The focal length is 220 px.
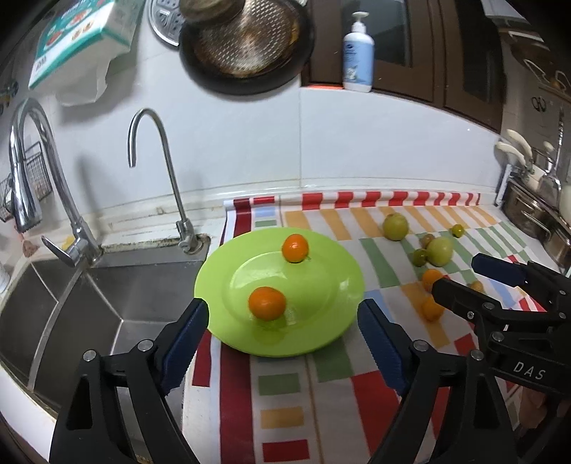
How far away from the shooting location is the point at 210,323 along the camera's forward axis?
0.226 metres

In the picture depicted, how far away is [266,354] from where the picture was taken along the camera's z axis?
0.196 meters

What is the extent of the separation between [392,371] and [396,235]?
327 mm

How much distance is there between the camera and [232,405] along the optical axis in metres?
0.167

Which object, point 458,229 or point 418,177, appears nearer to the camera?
point 458,229

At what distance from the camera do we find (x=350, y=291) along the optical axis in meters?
0.263

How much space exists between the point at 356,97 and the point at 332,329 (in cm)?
39.8

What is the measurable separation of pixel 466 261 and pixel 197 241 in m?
0.518

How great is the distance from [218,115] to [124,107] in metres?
0.206

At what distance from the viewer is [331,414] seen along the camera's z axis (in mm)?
158

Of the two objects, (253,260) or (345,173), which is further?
(345,173)

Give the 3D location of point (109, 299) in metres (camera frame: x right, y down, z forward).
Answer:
(-0.433, 0.141, 0.406)

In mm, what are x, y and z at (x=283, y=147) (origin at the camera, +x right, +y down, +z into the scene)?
(0, -181, 390)

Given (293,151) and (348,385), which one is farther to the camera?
(293,151)

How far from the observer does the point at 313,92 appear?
328mm

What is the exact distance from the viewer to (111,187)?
0.381 meters

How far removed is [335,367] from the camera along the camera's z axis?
0.197m

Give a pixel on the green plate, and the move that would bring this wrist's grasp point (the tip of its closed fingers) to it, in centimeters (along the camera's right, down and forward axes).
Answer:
(321, 257), offset (5.8, -1.3, 19.2)
